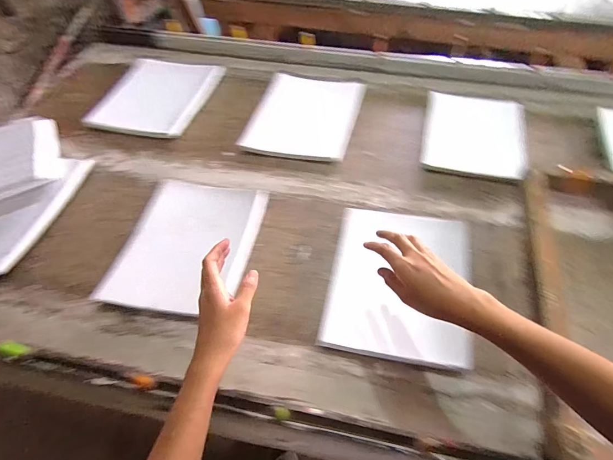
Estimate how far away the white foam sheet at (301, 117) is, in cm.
74.3
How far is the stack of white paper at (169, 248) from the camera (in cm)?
57.0
